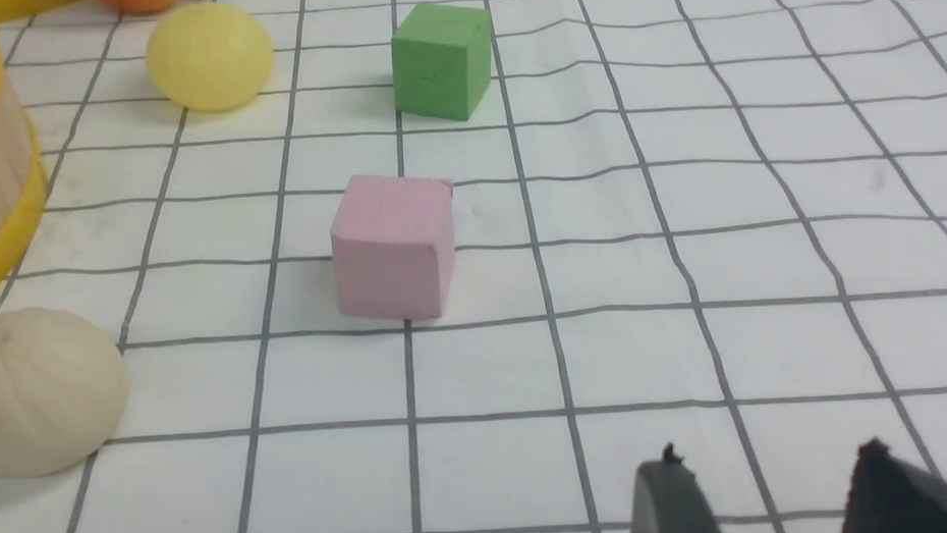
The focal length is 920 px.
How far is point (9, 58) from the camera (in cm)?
46.5
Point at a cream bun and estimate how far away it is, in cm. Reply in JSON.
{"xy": [31, 390], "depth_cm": 25.3}
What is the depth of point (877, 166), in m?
0.351
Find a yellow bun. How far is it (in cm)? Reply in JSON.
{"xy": [210, 54], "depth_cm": 39.2}
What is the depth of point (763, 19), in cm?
43.8
